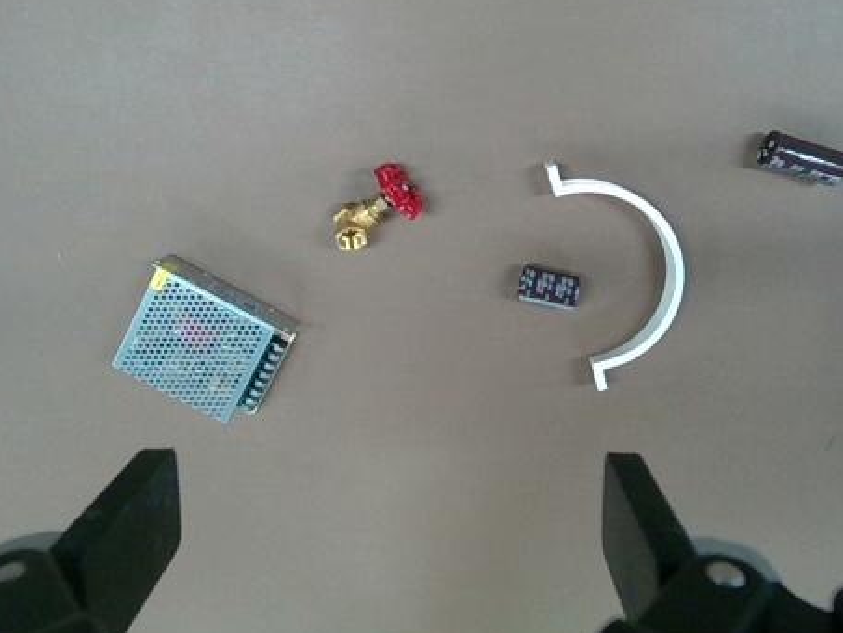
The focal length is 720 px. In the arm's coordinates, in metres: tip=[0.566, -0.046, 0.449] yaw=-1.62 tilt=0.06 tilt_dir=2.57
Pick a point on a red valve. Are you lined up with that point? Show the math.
Red valve: at (399, 192)
Going straight down, the gripper lands at: (438, 220)
Error right in the picture ≈ -0.030 m
Error up in the picture ≈ 0.028 m
Picture right, in the arm's axes = (cos(yaw), sin(yaw)) = (cos(-1.62), sin(-1.62)) = (-0.049, -0.999)
Picture up, in the arm's axes = (-sin(yaw), cos(yaw)) = (0.999, -0.049)
Move = error right × picture right + error up × picture up = -0.030 × (-0.049, -0.999) + 0.028 × (0.999, -0.049) = (0.029, 0.029) m
Target = tip + move = (0.566, -0.046) + (0.029, 0.029) = (0.595, -0.017) m
Length of the move = √(0.029² + 0.029²) = 0.041 m
Lined up (within 0.02 m)? 0.041 ≥ 0.02, so no
